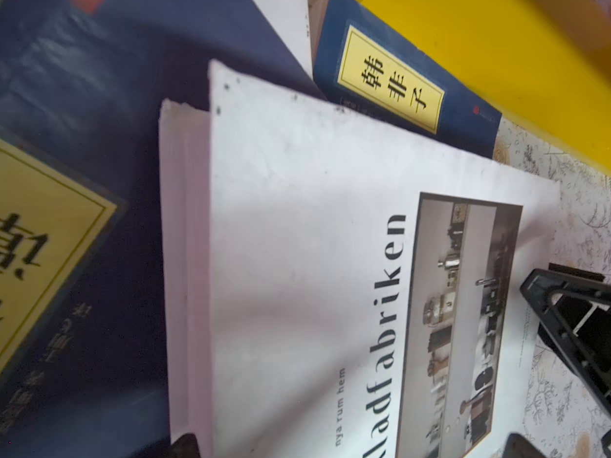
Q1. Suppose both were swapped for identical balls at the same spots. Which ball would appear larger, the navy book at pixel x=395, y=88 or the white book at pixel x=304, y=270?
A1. the white book

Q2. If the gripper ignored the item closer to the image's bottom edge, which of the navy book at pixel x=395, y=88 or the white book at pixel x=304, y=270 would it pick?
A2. the navy book

